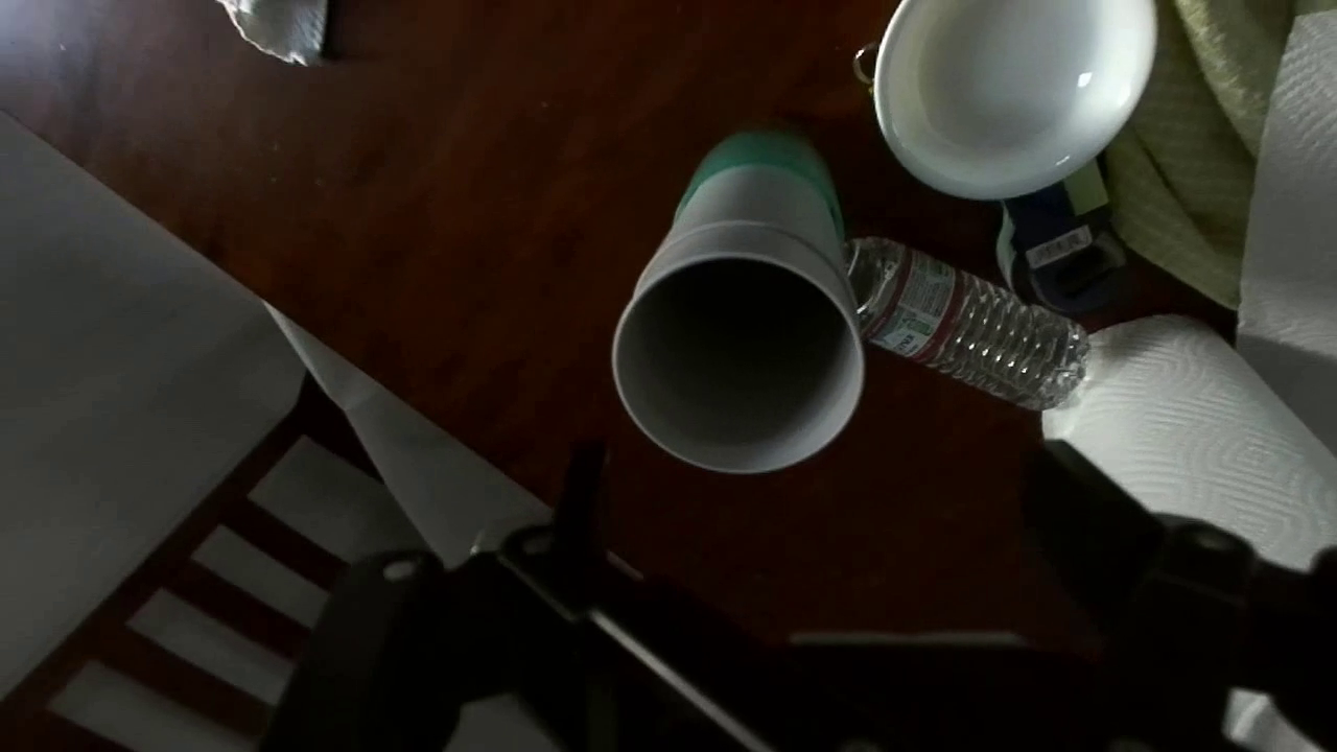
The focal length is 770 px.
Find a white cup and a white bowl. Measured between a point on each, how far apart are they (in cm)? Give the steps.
White cup: pixel (773, 416), depth ≈ 32.9 cm
White bowl: pixel (1009, 76), depth ≈ 42.3 cm
Gap in the image plane ≈ 23.2 cm
Depth gap = 42.3 - 32.9 = 9.4 cm
Total distance = √(gap in the image plane² + depth gap²) = √(23.2² + 9.4²) = 25.0 cm
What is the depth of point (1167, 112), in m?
0.423
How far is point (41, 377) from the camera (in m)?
0.991
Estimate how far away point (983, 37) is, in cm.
41.4
